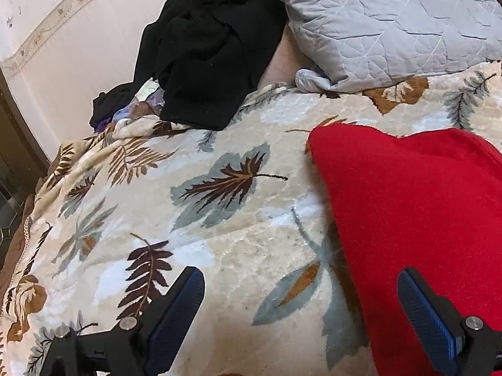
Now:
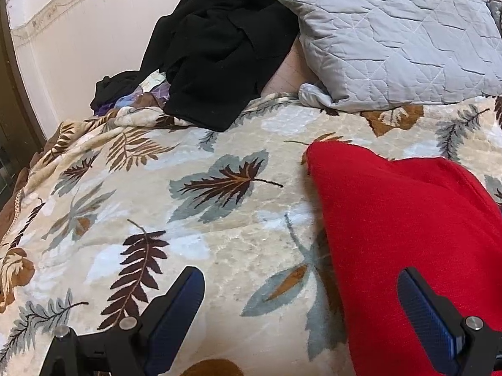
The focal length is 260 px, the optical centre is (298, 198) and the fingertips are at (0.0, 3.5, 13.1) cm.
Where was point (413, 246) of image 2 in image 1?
[430, 231]
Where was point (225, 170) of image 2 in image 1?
[226, 169]
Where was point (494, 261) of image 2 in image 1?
out of view
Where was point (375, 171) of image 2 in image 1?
[383, 150]
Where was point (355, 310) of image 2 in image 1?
[374, 309]
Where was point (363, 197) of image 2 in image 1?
[373, 179]
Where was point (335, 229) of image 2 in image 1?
[343, 220]
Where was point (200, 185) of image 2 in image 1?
[201, 187]
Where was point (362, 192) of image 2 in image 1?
[371, 173]
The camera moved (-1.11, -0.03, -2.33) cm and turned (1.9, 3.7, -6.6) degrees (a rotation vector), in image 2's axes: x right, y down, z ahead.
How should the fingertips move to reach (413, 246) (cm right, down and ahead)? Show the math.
Same point in image 1: (430, 231)
Lens distortion: too large to triangulate
Estimated depth ≈ 16.6 cm
Right of the camera ≈ 8.0 cm
Down from the camera ≈ 3.3 cm
From the fingertips = (right, down, depth) - fingertips = (8.0, 3.3, 16.6) - (0.0, 3.5, 13.1) = (8.0, -0.2, 3.5) cm
Is that point where the fingertips would close? no
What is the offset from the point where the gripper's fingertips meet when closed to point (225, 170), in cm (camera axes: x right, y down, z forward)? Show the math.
Same point in image 1: (226, 169)
Lens distortion: small
Without the rotation = (226, 169) rotated by (-1.9, -3.7, 6.6) degrees = (211, 168)
Disparity in x = 211 - 225 = -14 px
Pixels from centre = 211 - 298 = -87 px
Depth = (focal length · move right - pixels from centre · move ahead) / disparity = (260 · (-1.11) - (-87) · (-2.33)) / (-14) = (-288.6 - 202.71) / (-14) = -491.31 / (-14) = 35.1 cm
Right of the camera ≈ -10.2 cm
Down from the camera ≈ -3.9 cm
From the fingertips = (right, down, depth) - fingertips = (-10.2, -3.9, 35.1) - (0.0, 3.5, 13.1) = (-10.2, -7.4, 22.0) cm
Is that point where the fingertips would close? no
